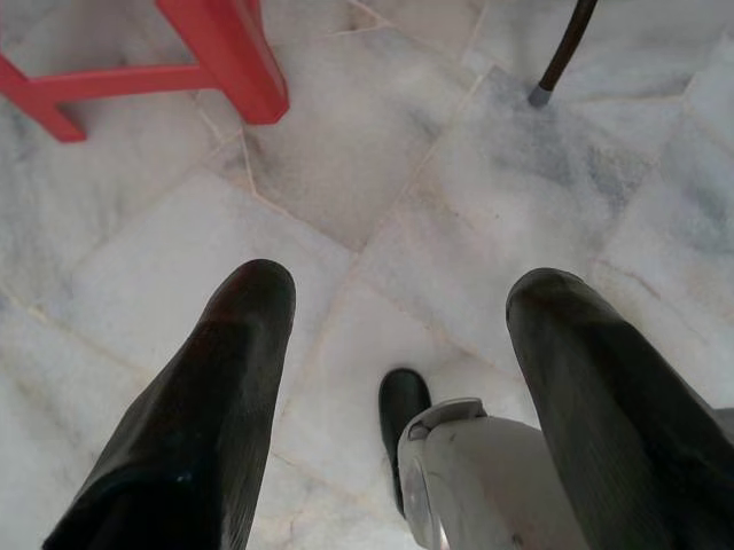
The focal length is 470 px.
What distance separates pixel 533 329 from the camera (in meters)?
0.09

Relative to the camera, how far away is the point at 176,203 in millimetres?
646

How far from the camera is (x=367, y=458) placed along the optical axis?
0.61m

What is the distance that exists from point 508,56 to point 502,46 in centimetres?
1.7

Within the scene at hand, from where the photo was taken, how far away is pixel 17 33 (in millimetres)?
663

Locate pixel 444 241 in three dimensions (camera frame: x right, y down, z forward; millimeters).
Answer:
(103, -47, 639)

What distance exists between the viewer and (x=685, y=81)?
2.142 feet

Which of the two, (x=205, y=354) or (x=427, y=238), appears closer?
(x=205, y=354)

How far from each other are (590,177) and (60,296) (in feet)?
2.49

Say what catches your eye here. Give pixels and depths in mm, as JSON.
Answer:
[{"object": "pale marble floor", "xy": [379, 173], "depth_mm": 646}, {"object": "thin black stand leg", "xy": [562, 50], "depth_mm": 570}]

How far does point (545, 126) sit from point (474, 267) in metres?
0.23

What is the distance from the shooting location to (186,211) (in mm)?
645

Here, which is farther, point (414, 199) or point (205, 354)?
point (414, 199)

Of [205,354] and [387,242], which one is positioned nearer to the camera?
[205,354]

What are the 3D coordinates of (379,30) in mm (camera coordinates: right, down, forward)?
(14, -351, 660)

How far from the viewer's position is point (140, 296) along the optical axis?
0.64 metres

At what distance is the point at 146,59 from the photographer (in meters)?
0.65

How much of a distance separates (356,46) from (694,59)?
0.48 m
